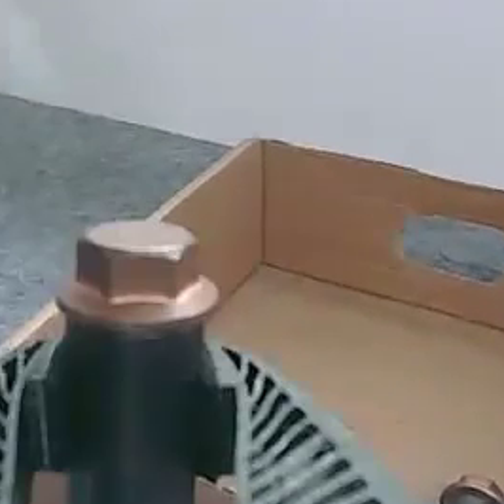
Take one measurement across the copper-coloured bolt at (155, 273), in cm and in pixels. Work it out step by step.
Actual size ≈ 1.7 cm
Opposite edges: (76, 273), (201, 273)
Size in pixels = 201 - 76 = 125 px
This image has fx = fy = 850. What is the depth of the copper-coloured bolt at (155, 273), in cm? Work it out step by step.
Depth = focal length * actual size / size in pixels = 850 * 1.7 / 125 = 11.6 cm
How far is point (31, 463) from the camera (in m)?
0.104
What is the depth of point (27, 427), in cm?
10.7
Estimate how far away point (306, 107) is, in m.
0.496
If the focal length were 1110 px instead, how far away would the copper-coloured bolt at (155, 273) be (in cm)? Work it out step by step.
Depth = focal length * actual size / size in pixels = 1110 * 1.7 / 125 = 15.1 cm
